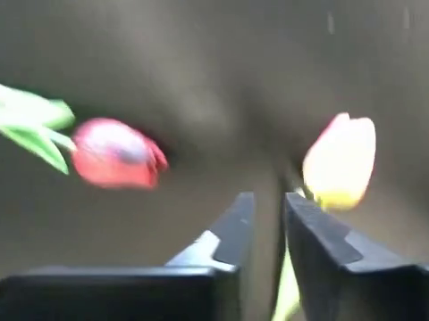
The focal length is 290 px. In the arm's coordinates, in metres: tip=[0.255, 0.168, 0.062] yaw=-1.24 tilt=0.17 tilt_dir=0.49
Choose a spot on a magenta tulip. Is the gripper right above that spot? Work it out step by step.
Magenta tulip: at (116, 154)
Going straight down, the gripper lands at: (267, 165)
Gap right in the image ≈ -0.075 m
Gap up in the image ≈ 0.014 m
Image right, in the arm's axes = (cos(yaw), sin(yaw)) = (cos(-1.24), sin(-1.24)) = (0.325, -0.946)
Image up, in the arm's axes = (-sin(yaw), cos(yaw)) = (0.946, 0.325)
Move = gap right · image right + gap up · image up = -0.075 · (0.325, -0.946) + 0.014 · (0.946, 0.325) = (-0.011, 0.075) m
Target = tip + move = (0.255, 0.168) + (-0.011, 0.075) = (0.244, 0.243) m
Distance to move = √((-0.011)² + 0.075²) = 0.076 m
Lined up (within 0.02 m)? 0.076 ≥ 0.02, so no
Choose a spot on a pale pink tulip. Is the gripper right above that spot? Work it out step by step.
Pale pink tulip: at (340, 162)
Going straight down, the gripper lands at: (267, 165)
Gap right in the image ≈ 0.037 m
Gap up in the image ≈ 0.009 m
Image right, in the arm's axes = (cos(yaw), sin(yaw)) = (cos(-1.24), sin(-1.24)) = (0.325, -0.946)
Image up, in the arm's axes = (-sin(yaw), cos(yaw)) = (0.946, 0.325)
Move = gap right · image right + gap up · image up = 0.037 · (0.325, -0.946) + 0.009 · (0.946, 0.325) = (0.021, -0.032) m
Target = tip + move = (0.255, 0.168) + (0.021, -0.032) = (0.276, 0.136) m
Distance to move = √(0.021² + (-0.032)²) = 0.038 m
Lined up (within 0.02 m)? 0.038 ≥ 0.02, so no
